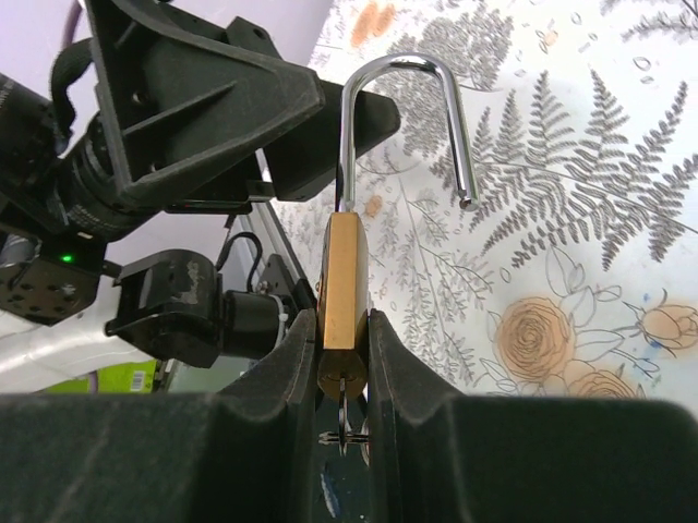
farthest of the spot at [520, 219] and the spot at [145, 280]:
the spot at [145, 280]
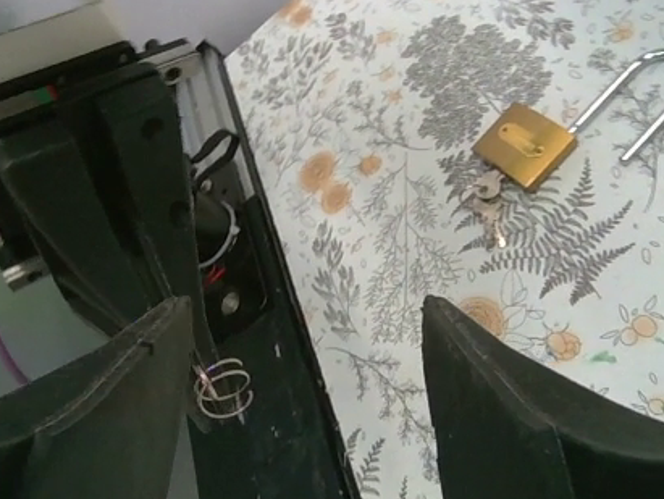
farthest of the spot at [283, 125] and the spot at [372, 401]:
the spot at [283, 125]
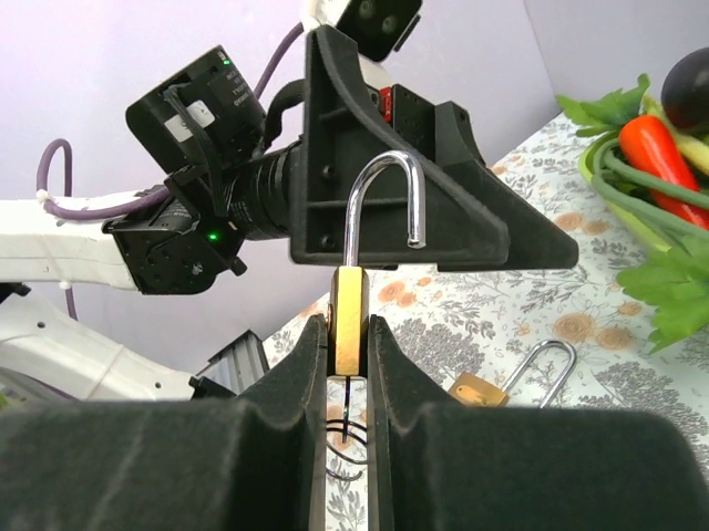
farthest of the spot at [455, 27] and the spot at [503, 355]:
the spot at [455, 27]
